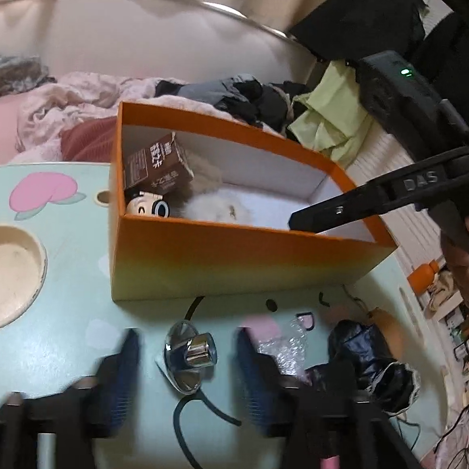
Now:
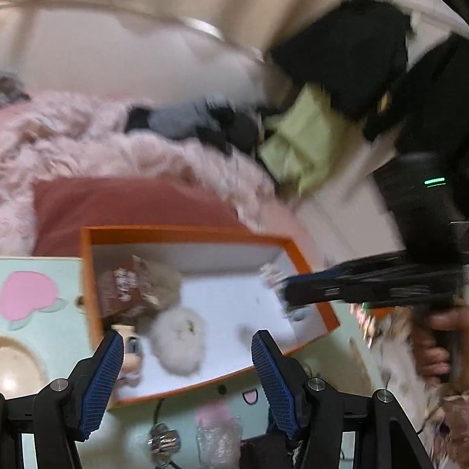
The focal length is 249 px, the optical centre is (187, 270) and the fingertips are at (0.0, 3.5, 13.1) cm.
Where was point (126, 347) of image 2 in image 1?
[152, 208]
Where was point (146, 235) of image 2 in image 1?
[187, 120]
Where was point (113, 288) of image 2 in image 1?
[145, 161]
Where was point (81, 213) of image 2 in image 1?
[109, 133]
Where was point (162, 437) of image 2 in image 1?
[189, 343]
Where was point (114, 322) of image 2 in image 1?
[142, 190]
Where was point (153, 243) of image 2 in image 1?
[194, 133]
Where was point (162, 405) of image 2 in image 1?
[197, 308]
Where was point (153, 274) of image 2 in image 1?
[191, 160]
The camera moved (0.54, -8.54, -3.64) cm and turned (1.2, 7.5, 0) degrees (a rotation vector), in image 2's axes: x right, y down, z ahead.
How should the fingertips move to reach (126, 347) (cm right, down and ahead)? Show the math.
Match in image 1: (152, 208)
Lens distortion: small
Without the rotation = (152, 208) rotated by (-1.2, -7.5, 0) degrees = (118, 212)
Parallax in y = 212 - 347 = -135 px
Pixels from centre = 212 - 270 = -58 px
Depth = (focal length * move down - pixels from centre * move ahead) / parallax = (249 * (-8.54) - (-58) * (-3.64)) / (-135) = (-2126.46 - 211.12) / (-135) = -2337.58 / (-135) = 17.3 cm
Right of the camera ~ -4.5 cm
Down from the camera ~ 5.6 cm
From the fingertips = (right, down, depth) - fingertips = (-4.5, 5.6, 17.3) - (0.0, 3.5, 13.1) = (-4.5, 2.1, 4.2) cm
Would closing now pinch that exact spot? no
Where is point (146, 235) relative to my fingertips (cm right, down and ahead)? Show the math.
Match in image 1: (187, 120)
Lens distortion: too large to triangulate
Depth by eye ~ 21.3 cm
Right of the camera = (x - centre x) * depth / focal length = (146 - 187) * 21.3 / 249 = -3.5 cm
Down from the camera = (y - centre y) * depth / focal length = (235 - 270) * 21.3 / 249 = -3.0 cm
From the fingertips = (right, down, depth) - fingertips = (-3.5, -3.0, 21.3) - (0.0, 3.5, 13.1) = (-3.5, -6.5, 8.2) cm
Would closing now pinch that exact spot? no
